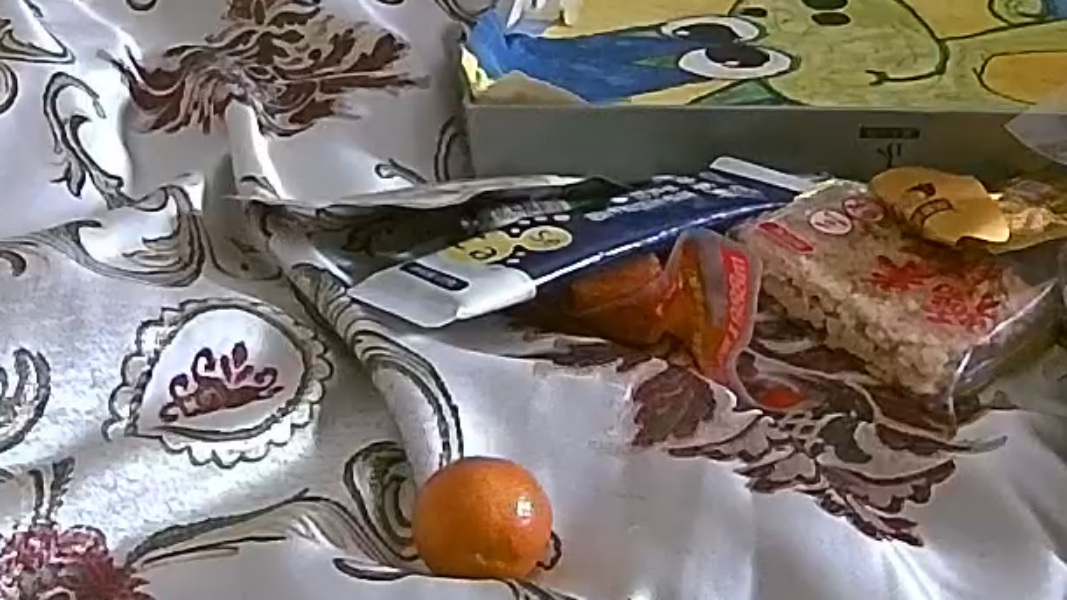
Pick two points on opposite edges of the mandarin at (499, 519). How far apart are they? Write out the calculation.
Physical size ≈ 3.5 cm
Edges: (410, 519), (553, 519)
Size in the image = 553 − 410 = 143 px
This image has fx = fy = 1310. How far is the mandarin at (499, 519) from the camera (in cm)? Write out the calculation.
Depth = focal length × physical size ÷ size in the image = 1310 × 3.5 ÷ 143 = 32.1 cm
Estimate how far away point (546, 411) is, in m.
0.355
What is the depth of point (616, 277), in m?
0.406
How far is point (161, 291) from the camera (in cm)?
37.3
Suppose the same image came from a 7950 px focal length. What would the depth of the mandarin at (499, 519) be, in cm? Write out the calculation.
Depth = focal length × physical size ÷ size in the image = 7950 × 3.5 ÷ 143 = 194.6 cm
